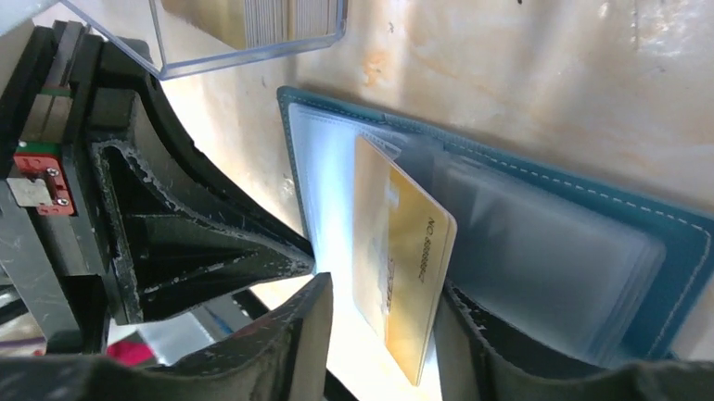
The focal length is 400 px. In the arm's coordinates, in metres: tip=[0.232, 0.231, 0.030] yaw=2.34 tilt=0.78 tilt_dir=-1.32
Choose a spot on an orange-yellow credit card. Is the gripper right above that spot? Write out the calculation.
Orange-yellow credit card: at (402, 224)
Going straight down, the gripper lands at: (386, 277)
Error right in the image ≈ 0.008 m
Error up in the image ≈ 0.027 m
Image right, in the arm's axes = (cos(yaw), sin(yaw)) = (cos(2.34), sin(2.34)) = (-0.696, 0.718)
Image up, in the arm's axes = (-sin(yaw), cos(yaw)) = (-0.718, -0.696)
Move = error right * image right + error up * image up = 0.008 * (-0.696, 0.718) + 0.027 * (-0.718, -0.696) = (-0.025, -0.013) m
New position = tip + move = (0.232, 0.231) + (-0.025, -0.013) = (0.207, 0.218) m
Length of the move = sqrt((-0.025)^2 + (-0.013)^2) = 0.028 m
Lined up (within 0.02 m)? 0.028 >= 0.02, so no
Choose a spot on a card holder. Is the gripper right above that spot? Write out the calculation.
Card holder: at (664, 243)
Going straight down, the gripper lands at: (386, 277)
Error right in the image ≈ 0.077 m
Error up in the image ≈ 0.039 m
Image right, in the arm's axes = (cos(yaw), sin(yaw)) = (cos(2.34), sin(2.34)) = (-0.696, 0.718)
Image up, in the arm's axes = (-sin(yaw), cos(yaw)) = (-0.718, -0.696)
Move = error right * image right + error up * image up = 0.077 * (-0.696, 0.718) + 0.039 * (-0.718, -0.696) = (-0.082, 0.028) m
New position = tip + move = (0.232, 0.231) + (-0.082, 0.028) = (0.150, 0.259) m
Length of the move = sqrt((-0.082)^2 + 0.028^2) = 0.087 m
Lined up (within 0.02 m)? 0.087 >= 0.02, so no
